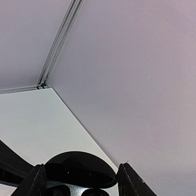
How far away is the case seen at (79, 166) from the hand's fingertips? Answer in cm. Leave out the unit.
0.5

